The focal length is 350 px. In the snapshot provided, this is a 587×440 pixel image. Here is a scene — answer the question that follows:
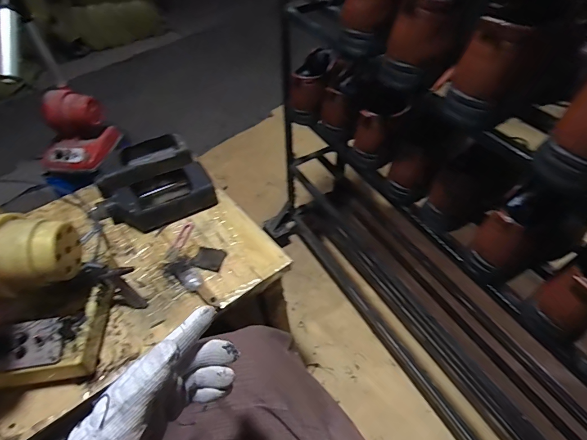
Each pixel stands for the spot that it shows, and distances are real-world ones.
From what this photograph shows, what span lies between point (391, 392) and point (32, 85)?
2.441 m

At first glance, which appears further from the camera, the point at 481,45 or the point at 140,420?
the point at 481,45

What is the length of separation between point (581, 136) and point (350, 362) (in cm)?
86.7

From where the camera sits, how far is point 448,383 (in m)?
1.006

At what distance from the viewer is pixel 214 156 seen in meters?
1.693

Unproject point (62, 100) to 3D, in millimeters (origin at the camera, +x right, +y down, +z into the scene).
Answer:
(-661, -344, 1017)

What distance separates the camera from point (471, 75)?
45.3 centimetres

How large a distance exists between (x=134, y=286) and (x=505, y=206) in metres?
0.666

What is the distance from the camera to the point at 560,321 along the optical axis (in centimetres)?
49.4

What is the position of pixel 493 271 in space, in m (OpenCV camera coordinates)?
(0.330, 0.086, 0.585)

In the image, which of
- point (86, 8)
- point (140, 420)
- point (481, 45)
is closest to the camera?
point (140, 420)

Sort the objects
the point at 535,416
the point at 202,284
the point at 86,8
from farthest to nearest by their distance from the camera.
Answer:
the point at 86,8
the point at 535,416
the point at 202,284

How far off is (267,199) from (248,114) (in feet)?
2.505

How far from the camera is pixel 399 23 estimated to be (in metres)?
0.515

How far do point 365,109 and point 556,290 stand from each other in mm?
466

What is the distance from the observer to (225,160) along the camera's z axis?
1.668 meters

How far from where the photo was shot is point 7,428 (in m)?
0.515

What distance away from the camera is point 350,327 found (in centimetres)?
112.4

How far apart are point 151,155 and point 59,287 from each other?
0.423 metres

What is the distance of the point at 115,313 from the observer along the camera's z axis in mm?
640

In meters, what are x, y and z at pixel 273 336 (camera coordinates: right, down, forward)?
(-0.039, 0.235, 0.715)

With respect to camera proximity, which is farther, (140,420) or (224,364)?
(224,364)

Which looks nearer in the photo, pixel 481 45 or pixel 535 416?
pixel 481 45
